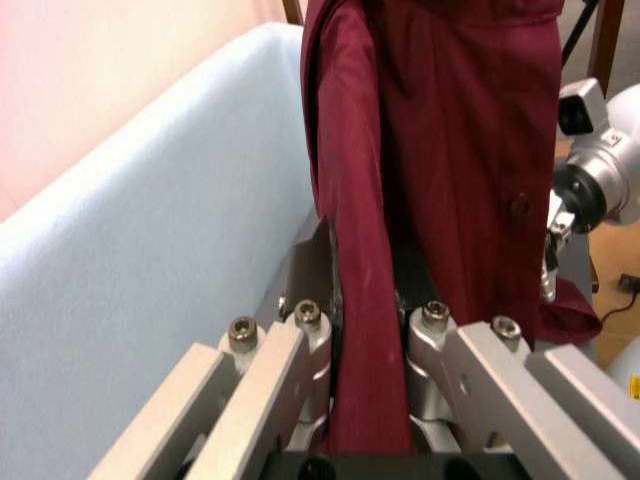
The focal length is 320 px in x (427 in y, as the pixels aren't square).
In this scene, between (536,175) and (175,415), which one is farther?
(536,175)

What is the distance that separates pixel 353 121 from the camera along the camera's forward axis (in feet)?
0.38

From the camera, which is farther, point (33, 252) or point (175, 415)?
point (33, 252)

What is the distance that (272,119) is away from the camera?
2.617 feet

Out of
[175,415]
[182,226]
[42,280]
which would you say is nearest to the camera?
[175,415]

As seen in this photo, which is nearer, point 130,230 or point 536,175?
point 536,175

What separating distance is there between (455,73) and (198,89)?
610 mm

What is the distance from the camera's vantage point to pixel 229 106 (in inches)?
27.07

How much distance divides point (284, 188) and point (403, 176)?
0.70m

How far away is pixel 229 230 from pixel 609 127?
0.61m

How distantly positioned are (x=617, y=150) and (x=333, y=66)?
1.234 ft

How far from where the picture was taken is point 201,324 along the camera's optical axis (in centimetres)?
62.3

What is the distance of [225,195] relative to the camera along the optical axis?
2.217 feet

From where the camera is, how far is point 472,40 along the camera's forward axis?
0.446 ft

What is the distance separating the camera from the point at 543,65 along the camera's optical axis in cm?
13.4

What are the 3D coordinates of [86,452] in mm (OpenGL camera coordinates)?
(-332, -226, -463)

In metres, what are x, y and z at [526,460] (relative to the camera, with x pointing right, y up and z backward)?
(0.040, -0.031, -0.061)

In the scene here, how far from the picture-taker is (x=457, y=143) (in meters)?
0.15

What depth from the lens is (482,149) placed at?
0.15 meters

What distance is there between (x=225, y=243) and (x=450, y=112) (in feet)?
1.93

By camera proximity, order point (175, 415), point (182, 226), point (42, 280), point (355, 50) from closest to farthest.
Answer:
1. point (175, 415)
2. point (355, 50)
3. point (42, 280)
4. point (182, 226)

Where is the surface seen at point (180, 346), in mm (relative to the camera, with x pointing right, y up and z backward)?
(-247, -140, -585)

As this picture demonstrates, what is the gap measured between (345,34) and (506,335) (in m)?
0.10
